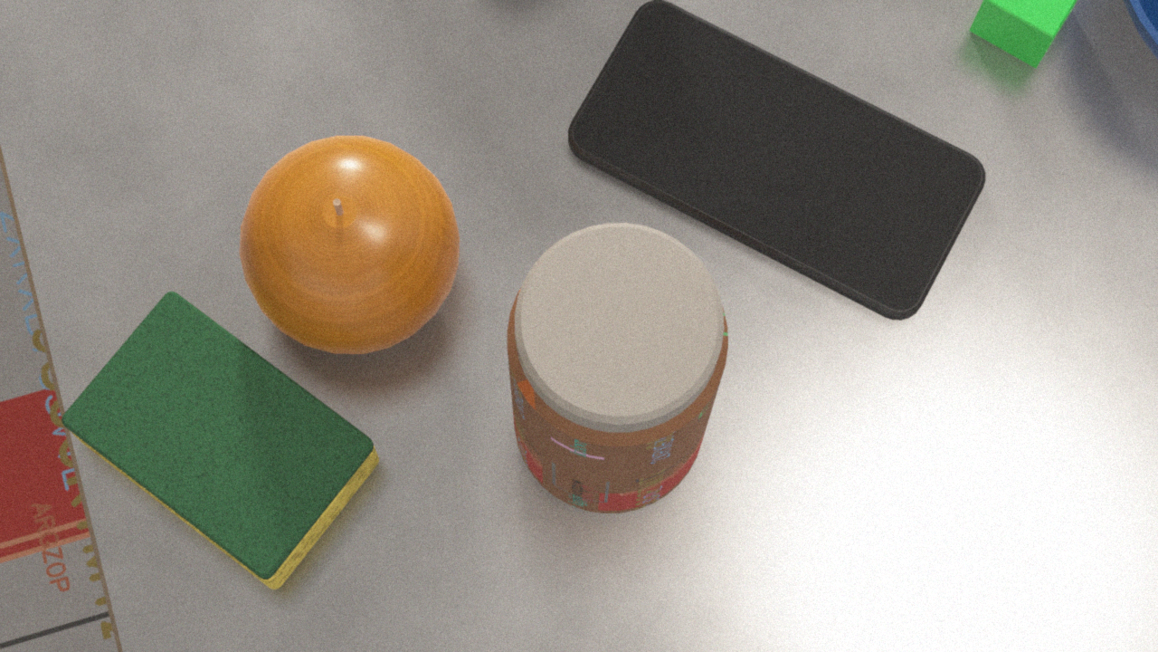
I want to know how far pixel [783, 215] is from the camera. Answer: That's 76.2 cm.
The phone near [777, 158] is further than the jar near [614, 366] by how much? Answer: Something like 15.5 cm.
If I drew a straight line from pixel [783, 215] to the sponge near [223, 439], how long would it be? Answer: It's about 22.2 cm.
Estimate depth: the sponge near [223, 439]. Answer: Somewhere near 71.5 cm.
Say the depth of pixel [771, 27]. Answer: Its depth is about 79.2 cm.
